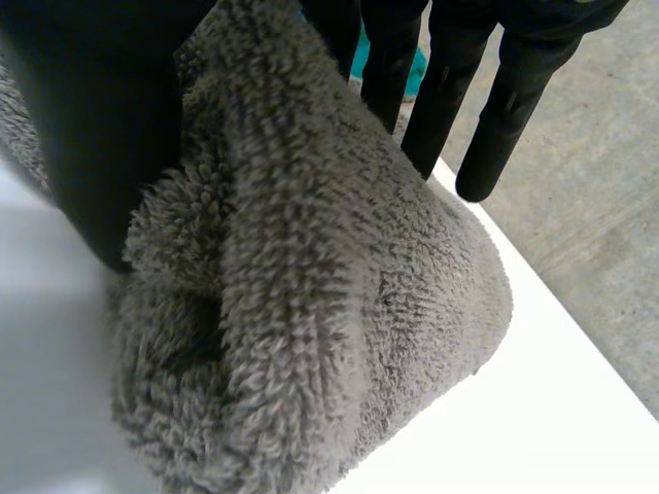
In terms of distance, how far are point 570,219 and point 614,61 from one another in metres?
0.242

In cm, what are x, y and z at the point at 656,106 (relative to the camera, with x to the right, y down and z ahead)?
(45.8, -19.0, 55.7)

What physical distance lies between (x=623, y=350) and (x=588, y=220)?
0.186m

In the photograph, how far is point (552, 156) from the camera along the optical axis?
2.079 ft

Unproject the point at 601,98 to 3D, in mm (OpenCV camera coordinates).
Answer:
(412, -217, 600)

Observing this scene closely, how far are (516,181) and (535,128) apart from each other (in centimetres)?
9.1

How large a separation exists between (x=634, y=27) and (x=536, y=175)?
0.241 meters

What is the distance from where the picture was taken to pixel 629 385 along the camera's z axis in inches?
21.10

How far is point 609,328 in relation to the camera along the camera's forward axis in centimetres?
56.0

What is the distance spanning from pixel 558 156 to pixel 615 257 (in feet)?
0.568

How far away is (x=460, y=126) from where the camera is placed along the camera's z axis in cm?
73.9

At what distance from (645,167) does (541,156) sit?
136 millimetres

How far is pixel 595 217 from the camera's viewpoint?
58.7cm

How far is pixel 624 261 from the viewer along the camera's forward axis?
1.833 feet

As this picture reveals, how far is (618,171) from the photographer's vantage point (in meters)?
0.576

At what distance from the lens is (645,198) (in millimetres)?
553

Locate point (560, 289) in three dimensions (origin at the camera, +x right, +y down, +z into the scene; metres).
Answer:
(0.352, 0.069, 0.605)

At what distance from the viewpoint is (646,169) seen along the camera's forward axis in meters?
0.556
